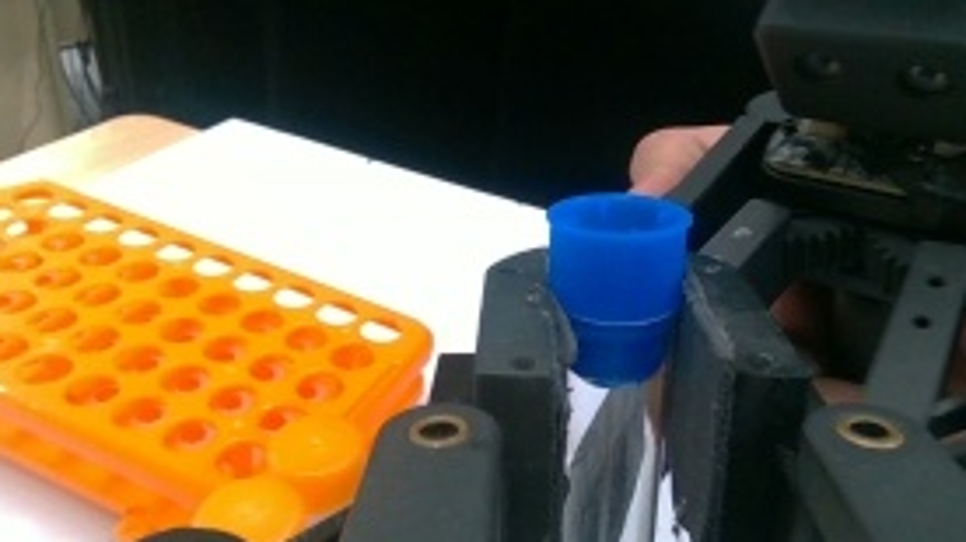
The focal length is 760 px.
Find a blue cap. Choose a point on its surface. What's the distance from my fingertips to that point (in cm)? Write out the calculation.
Where the fingertips would meet: pixel (593, 354), depth ≈ 11.4 cm
Blue cap: pixel (593, 243), depth ≈ 9.5 cm
Ahead = object depth - fingertip depth = 9.5 - 11.4 = -1.9 cm
Right of the fingertips ≈ -0.1 cm
Down from the fingertips ≈ -1.5 cm
Distance = √(ahead² + right² + down²) = √((-1.9)² + (-0.1)² + (-1.5)²) = 2.4 cm
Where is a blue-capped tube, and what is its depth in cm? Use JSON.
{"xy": [607, 494], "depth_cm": 10.0}
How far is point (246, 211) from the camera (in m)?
0.49
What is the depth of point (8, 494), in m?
0.29
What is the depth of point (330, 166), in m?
0.56
